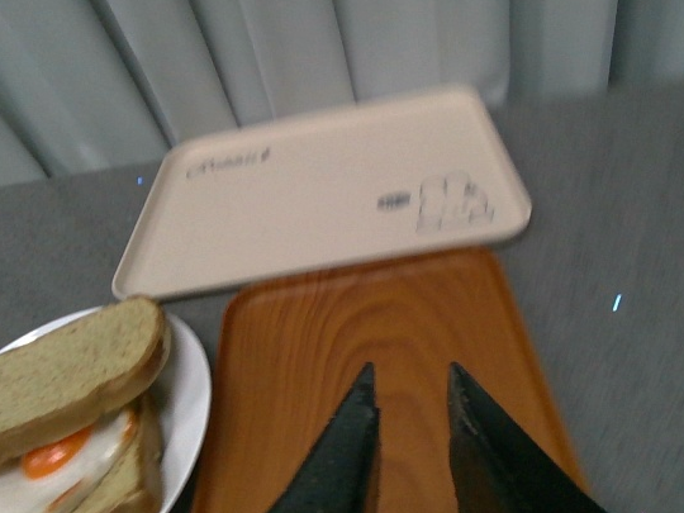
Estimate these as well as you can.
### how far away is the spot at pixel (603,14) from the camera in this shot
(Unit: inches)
20.1 inches

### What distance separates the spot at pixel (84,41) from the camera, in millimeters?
547 millimeters

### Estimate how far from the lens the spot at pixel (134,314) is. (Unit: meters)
0.364 meters

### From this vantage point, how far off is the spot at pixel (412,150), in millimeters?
538 millimeters

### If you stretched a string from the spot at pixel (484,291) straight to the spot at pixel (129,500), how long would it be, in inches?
10.5 inches

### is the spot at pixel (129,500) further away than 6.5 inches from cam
Yes

